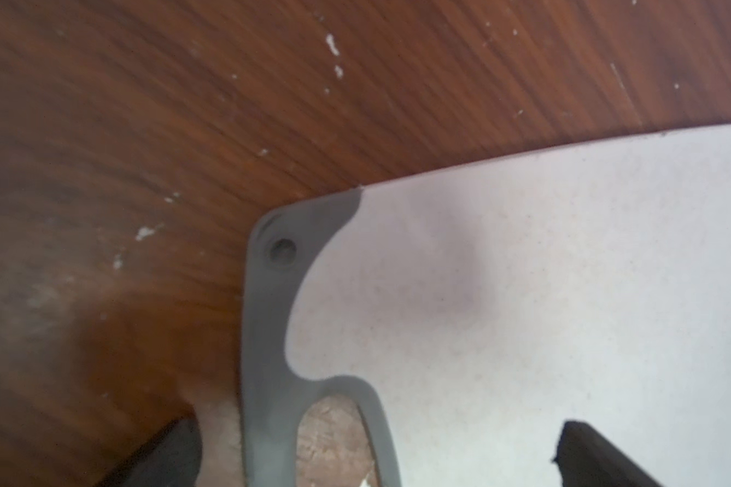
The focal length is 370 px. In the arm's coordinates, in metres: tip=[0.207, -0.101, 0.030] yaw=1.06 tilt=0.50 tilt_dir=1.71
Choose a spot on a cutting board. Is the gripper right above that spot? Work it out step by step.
Cutting board: at (589, 289)
Where the gripper would land: (353, 384)
Gap right in the image ≈ 0.096 m
Gap up in the image ≈ 0.013 m
Image right, in the arm's axes = (cos(yaw), sin(yaw)) = (cos(1.06), sin(1.06)) = (0.489, 0.872)
Image up, in the arm's axes = (-sin(yaw), cos(yaw)) = (-0.872, 0.489)
Move = gap right × image right + gap up × image up = 0.096 × (0.489, 0.872) + 0.013 × (-0.872, 0.489) = (0.036, 0.090) m
Target = tip + move = (0.207, -0.101) + (0.036, 0.090) = (0.243, -0.011) m
Length of the move = √(0.036² + 0.090²) = 0.097 m
Lined up (within 0.02 m)? 0.097 ≥ 0.02, so no
